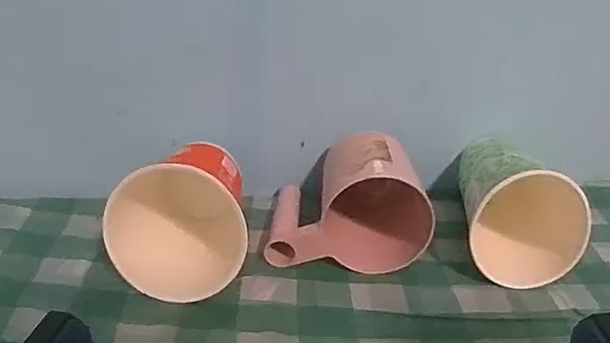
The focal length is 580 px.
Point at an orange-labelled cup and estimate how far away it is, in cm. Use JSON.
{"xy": [172, 220], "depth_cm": 36.9}
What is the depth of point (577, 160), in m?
0.515
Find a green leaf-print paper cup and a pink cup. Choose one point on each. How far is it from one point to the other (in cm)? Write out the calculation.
Green leaf-print paper cup: at (526, 211), depth: about 39.7 cm
Pink cup: at (375, 224), depth: about 41.6 cm
Difference across the image: about 10.9 cm
Depth difference = 41.6 - 39.7 = 1.9 cm
Distance = sqrt(difference across the image^2 + depth difference^2) = sqrt(10.9^2 + 1.9^2) = 11.1 cm
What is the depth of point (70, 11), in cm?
38.9
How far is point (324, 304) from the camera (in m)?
0.352
